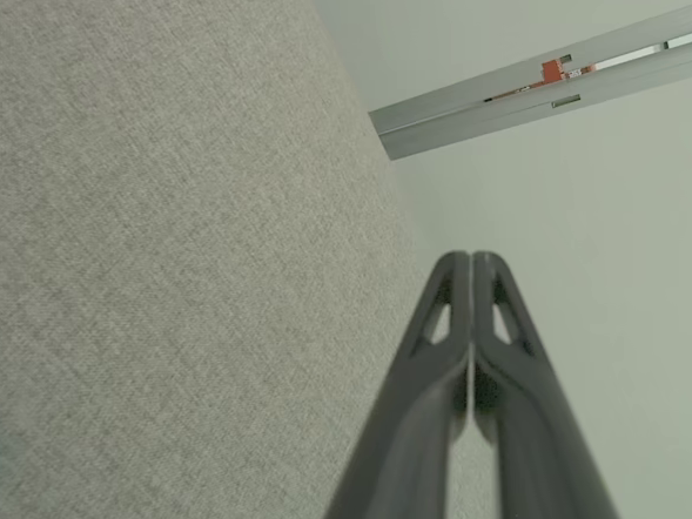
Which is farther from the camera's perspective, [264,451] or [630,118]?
[630,118]

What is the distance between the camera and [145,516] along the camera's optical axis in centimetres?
18.1

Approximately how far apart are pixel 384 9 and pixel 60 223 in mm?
561

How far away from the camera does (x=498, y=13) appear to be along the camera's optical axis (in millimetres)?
617

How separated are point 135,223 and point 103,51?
6.0 cm

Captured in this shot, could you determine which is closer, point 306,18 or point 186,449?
point 186,449

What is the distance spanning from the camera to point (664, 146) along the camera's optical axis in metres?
0.640

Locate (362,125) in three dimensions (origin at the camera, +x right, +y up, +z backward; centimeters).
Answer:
(1.1, 9.0, -38.5)

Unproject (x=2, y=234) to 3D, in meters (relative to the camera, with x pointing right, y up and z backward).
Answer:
(-0.088, 0.007, -0.165)

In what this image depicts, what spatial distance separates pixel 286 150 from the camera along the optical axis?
287 millimetres

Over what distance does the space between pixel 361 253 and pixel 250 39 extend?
0.411ft

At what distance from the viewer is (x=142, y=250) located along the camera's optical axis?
20.0cm

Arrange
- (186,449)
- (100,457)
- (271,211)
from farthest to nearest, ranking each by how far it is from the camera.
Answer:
1. (271,211)
2. (186,449)
3. (100,457)

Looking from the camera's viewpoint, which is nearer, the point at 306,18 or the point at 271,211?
the point at 271,211

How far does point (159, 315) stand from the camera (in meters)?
0.200

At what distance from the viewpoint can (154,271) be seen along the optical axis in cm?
20.2

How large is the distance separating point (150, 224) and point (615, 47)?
1.919ft

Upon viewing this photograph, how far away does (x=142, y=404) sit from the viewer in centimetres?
18.8

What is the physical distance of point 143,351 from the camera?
7.57 inches

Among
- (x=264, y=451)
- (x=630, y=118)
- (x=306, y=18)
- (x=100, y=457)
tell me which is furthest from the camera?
(x=630, y=118)

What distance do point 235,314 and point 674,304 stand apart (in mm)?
727

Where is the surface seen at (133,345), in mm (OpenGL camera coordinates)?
(-64, -26, -190)

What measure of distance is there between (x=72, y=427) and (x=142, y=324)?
0.120ft
